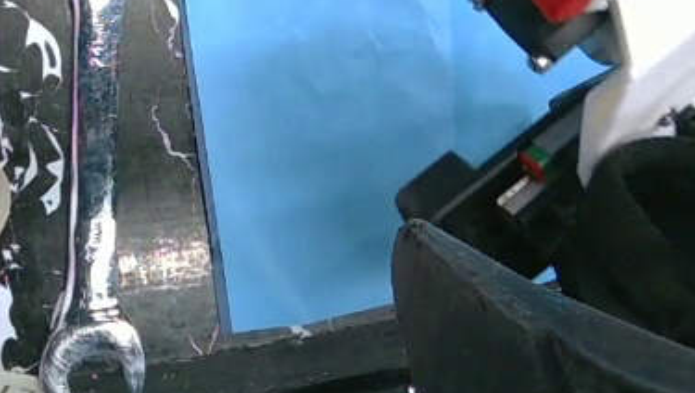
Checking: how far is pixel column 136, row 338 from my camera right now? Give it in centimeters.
32cm
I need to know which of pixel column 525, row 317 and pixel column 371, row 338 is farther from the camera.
pixel column 371, row 338
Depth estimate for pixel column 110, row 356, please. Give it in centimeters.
32cm
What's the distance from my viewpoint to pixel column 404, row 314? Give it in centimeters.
15cm
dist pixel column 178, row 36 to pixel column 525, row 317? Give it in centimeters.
25cm
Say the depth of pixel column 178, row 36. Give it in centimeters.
32cm
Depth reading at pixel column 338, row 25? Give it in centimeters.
34cm
